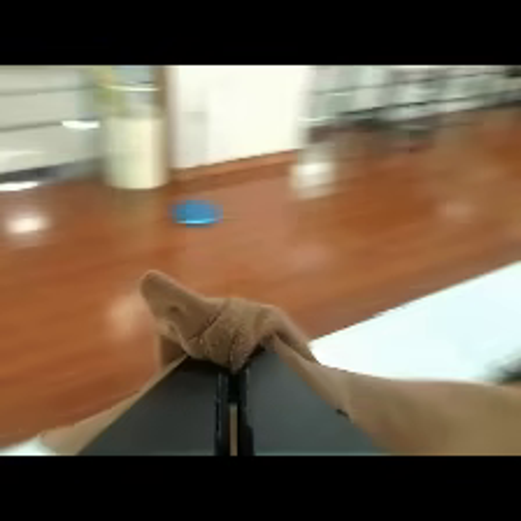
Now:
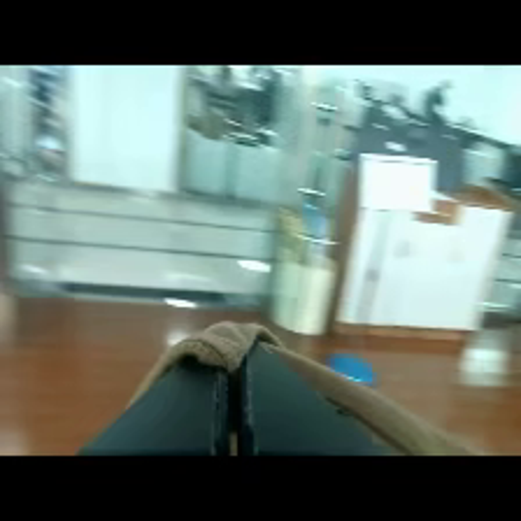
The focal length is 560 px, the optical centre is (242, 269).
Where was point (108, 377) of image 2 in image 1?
out of view
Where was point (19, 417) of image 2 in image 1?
out of view
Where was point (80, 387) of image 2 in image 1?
out of view
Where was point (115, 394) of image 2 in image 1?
out of view
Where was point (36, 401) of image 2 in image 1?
out of view
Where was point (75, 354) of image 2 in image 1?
out of view
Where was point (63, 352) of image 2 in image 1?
out of view
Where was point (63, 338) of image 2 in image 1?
out of view
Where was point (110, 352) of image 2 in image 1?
out of view
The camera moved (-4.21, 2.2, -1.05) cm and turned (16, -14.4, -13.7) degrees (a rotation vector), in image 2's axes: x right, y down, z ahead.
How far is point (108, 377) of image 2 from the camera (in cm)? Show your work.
In image 1: out of view, so can't triangulate
Estimated depth ≈ 121.9 cm
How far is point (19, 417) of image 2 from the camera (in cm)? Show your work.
In image 1: out of view, so can't triangulate
Estimated depth ≈ 105.2 cm
